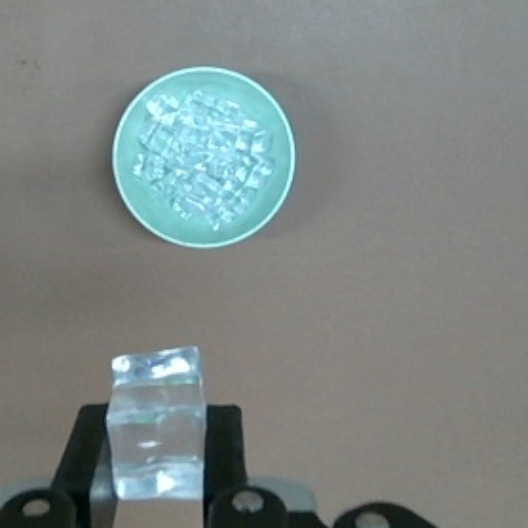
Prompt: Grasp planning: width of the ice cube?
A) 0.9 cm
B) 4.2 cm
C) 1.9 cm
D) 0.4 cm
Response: C

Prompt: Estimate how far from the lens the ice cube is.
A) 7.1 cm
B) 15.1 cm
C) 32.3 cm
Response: B

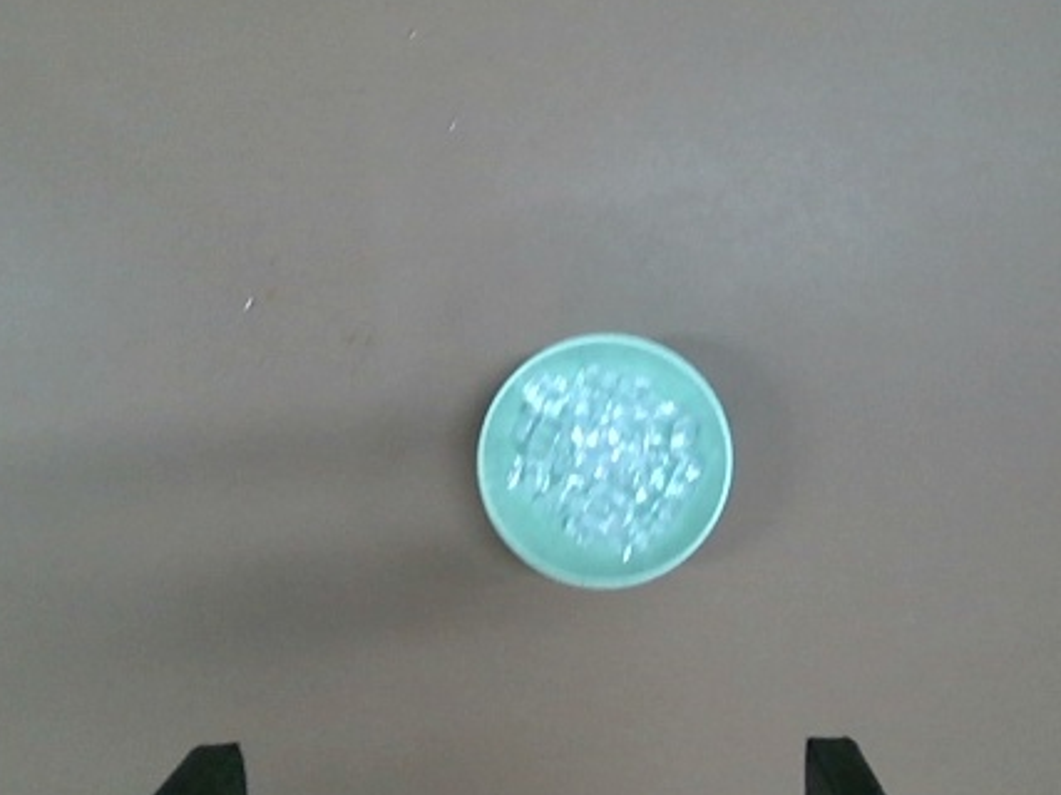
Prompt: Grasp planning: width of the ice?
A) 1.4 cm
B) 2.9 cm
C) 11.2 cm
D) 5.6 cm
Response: C

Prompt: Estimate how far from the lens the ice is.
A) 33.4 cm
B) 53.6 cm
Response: B

